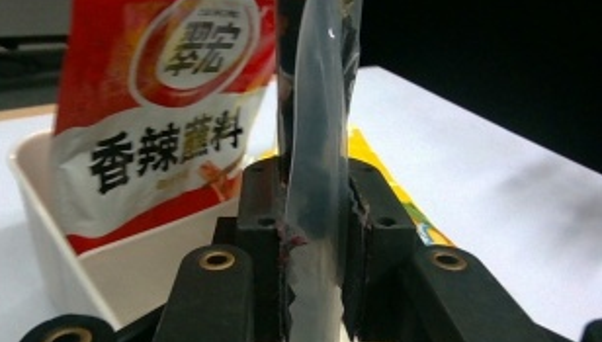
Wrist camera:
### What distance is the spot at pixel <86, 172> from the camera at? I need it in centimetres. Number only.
16.5

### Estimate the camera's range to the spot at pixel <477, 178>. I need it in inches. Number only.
18.9

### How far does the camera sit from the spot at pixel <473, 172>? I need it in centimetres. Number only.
49.0

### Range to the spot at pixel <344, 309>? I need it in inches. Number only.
3.4

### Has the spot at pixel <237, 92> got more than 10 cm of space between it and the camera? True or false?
true

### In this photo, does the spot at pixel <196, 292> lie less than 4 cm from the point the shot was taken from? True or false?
false

